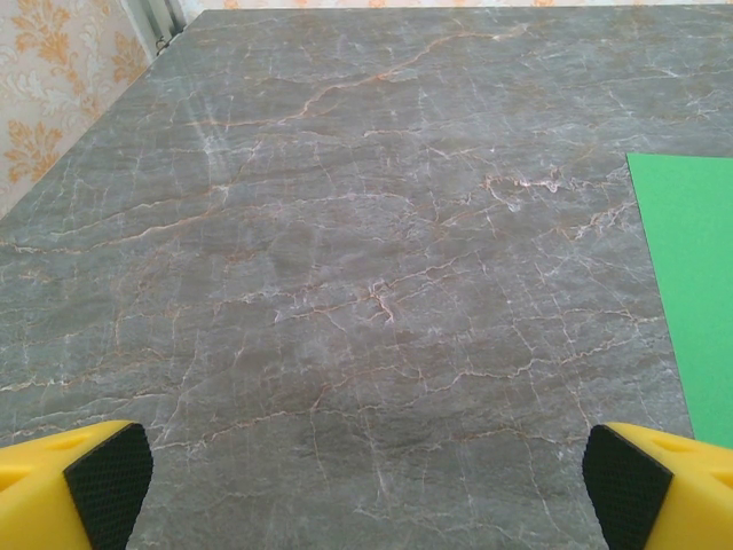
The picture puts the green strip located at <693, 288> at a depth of 18.4 cm.
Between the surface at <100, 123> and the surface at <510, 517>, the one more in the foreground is the surface at <510, 517>.
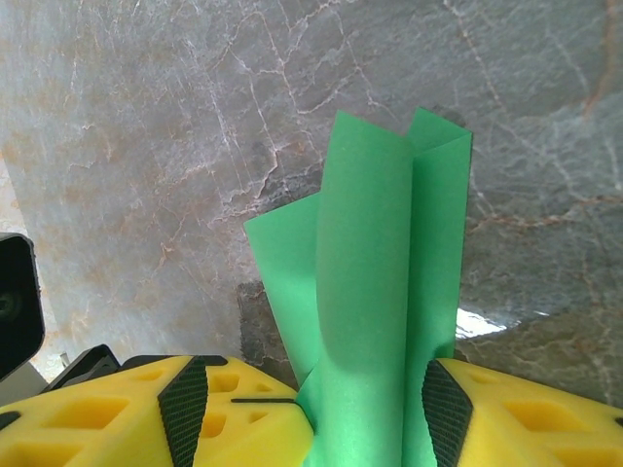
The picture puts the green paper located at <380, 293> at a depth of 8.1 cm.
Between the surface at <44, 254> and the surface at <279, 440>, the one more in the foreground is the surface at <279, 440>.
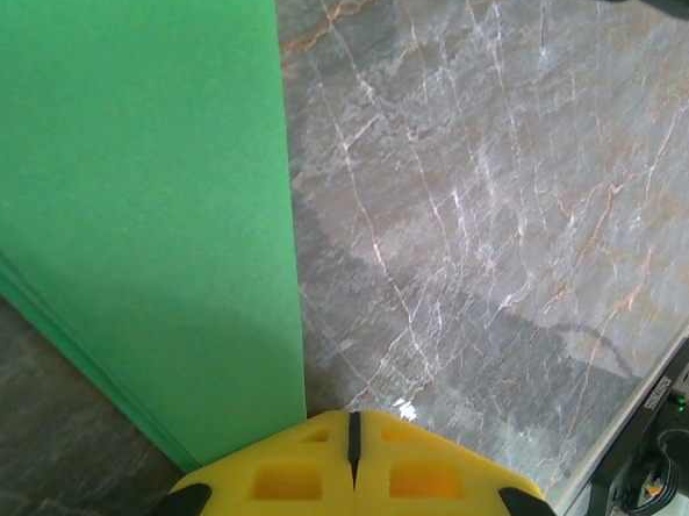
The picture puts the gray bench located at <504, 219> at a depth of 12.2 cm.
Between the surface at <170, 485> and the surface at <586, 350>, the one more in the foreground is the surface at <170, 485>.
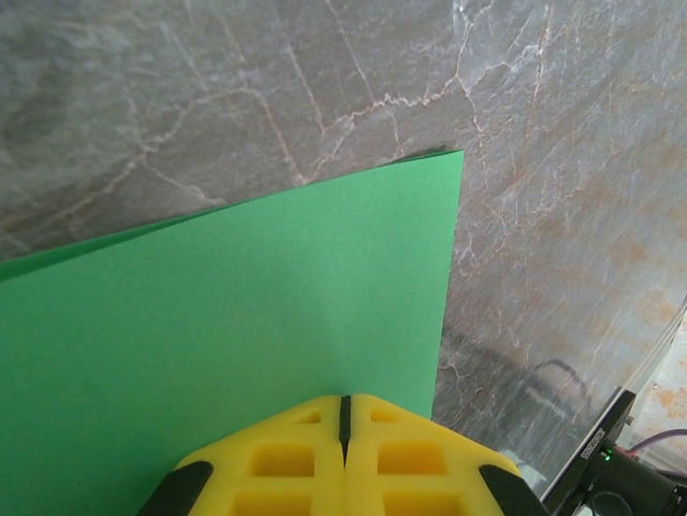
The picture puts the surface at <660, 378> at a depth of 62.0 cm.
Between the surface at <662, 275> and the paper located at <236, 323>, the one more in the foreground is the paper located at <236, 323>.
